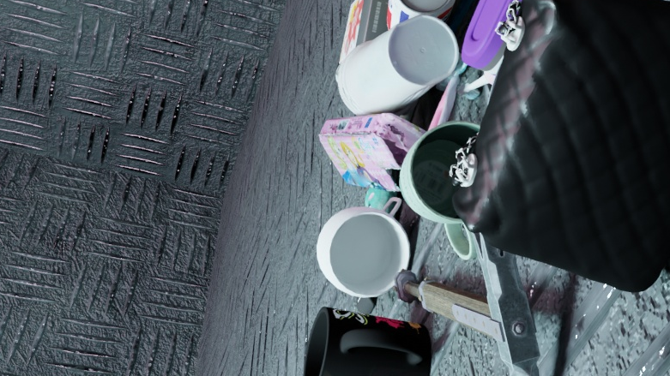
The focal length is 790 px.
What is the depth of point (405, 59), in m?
0.80
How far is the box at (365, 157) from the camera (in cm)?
89.5
